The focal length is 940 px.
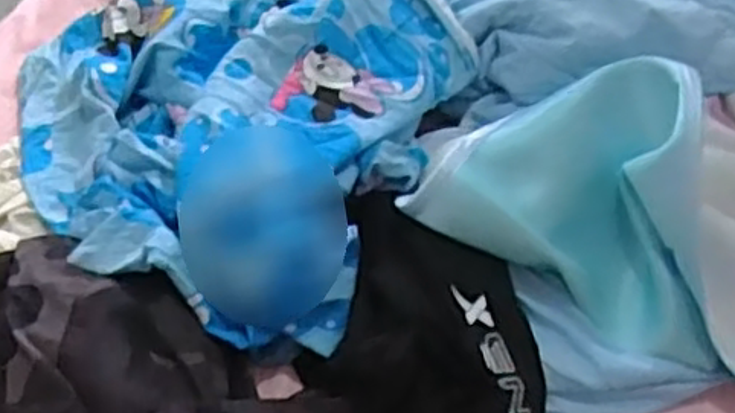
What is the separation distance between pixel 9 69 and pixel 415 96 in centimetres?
48.2

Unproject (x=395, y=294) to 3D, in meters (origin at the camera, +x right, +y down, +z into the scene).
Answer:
(0.024, 0.077, 0.832)

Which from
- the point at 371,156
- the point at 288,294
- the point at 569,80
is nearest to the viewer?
the point at 288,294

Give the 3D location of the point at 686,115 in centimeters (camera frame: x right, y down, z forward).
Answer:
(29.1, -8.4, 87.1)

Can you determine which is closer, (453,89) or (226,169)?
(226,169)

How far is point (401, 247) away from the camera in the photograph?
848 mm

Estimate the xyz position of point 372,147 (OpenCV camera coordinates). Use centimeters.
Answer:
(0.5, -5.6, 88.7)

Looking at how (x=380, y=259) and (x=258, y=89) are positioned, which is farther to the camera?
(x=258, y=89)

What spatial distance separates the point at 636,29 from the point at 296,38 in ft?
1.177

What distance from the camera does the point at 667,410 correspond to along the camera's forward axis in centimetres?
87.6

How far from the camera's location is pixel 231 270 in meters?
0.782

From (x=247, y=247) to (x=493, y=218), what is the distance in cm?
23.0

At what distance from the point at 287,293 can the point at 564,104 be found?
1.110ft

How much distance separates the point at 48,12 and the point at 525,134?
62.4cm

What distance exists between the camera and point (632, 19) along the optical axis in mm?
997

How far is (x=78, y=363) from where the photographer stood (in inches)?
29.88

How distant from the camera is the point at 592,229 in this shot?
0.930 metres

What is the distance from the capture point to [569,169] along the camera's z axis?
92.6 cm

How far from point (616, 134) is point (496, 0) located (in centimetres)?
19.6

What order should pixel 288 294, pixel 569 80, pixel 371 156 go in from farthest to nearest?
pixel 569 80, pixel 371 156, pixel 288 294

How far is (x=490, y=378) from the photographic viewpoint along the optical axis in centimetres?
80.4

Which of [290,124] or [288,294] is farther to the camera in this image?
[290,124]

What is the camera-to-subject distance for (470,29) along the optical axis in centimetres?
102.3
